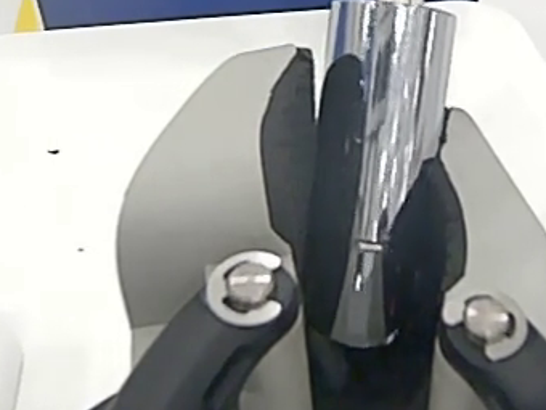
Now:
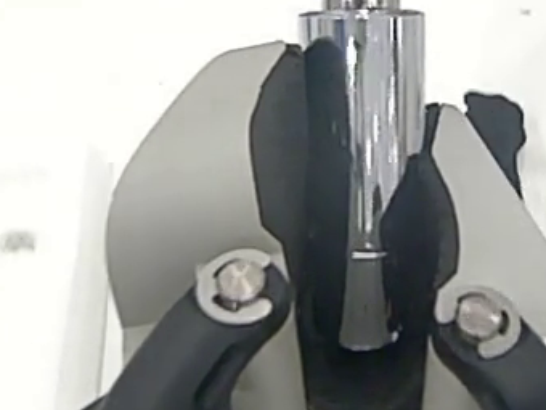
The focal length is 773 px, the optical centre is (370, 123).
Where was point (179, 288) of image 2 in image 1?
on the gripper
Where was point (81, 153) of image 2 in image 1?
out of view
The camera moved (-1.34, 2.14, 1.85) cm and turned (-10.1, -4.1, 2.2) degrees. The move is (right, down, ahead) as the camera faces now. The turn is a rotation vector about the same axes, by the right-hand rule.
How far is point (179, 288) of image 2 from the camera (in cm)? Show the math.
Same point in image 1: it moves with the camera, so can't triangulate
Depth ≈ 8.5 cm
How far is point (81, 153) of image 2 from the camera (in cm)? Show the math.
Same point in image 1: out of view, so can't triangulate
Depth ≈ 36.3 cm
